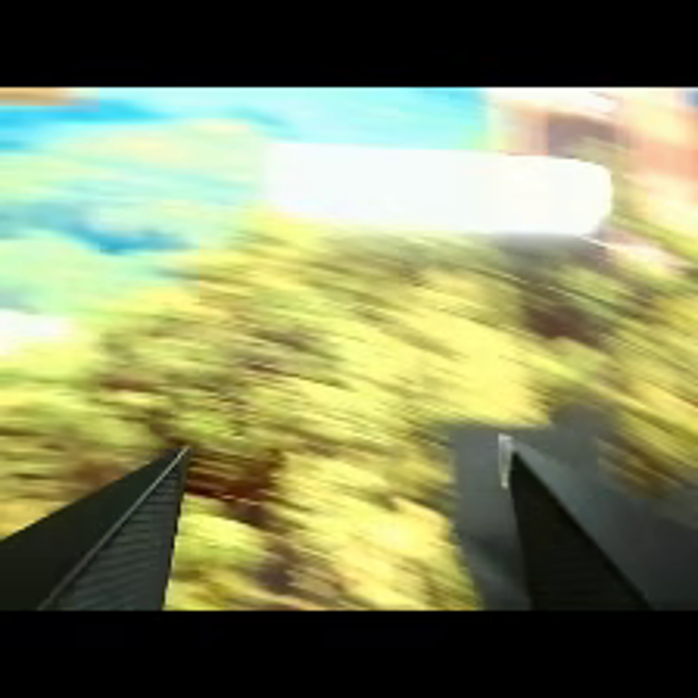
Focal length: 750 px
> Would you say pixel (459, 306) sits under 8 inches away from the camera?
No
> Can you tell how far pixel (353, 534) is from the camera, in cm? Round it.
I'd estimate 40 centimetres.
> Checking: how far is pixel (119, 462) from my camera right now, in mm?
Somewhere near 388 millimetres.
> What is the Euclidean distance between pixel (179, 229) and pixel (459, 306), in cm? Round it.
I get 16 centimetres.
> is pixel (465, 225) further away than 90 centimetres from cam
No
